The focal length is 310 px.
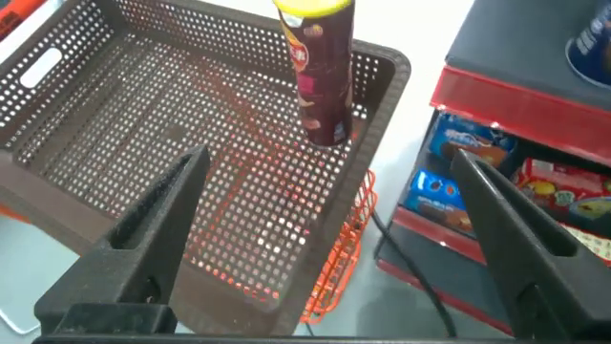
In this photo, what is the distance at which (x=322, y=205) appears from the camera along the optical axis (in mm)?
382

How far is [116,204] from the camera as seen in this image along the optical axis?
42.1 centimetres

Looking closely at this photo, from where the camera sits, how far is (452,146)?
2.113 ft
